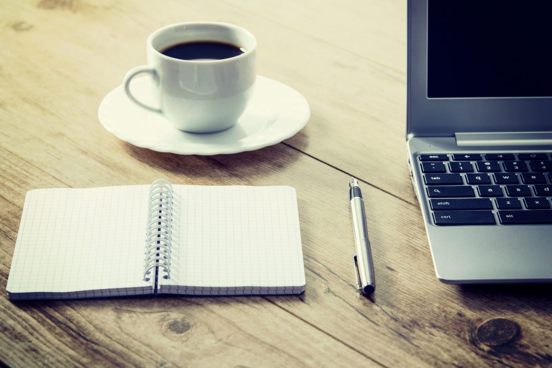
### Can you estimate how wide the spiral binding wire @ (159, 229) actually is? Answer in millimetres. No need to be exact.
15

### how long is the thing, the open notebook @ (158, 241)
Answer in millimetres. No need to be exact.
178

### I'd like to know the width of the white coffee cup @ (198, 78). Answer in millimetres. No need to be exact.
96

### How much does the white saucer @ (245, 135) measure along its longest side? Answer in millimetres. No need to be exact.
157

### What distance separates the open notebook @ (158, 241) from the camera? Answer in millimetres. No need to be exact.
511

